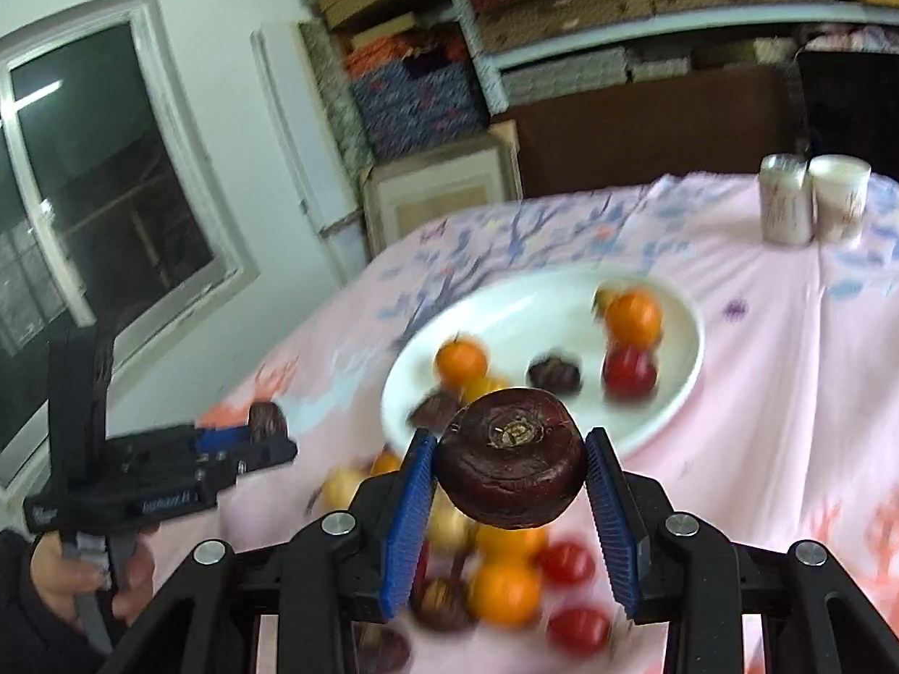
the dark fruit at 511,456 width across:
38mm
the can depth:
388mm
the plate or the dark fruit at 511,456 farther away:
The plate
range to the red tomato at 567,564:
199mm
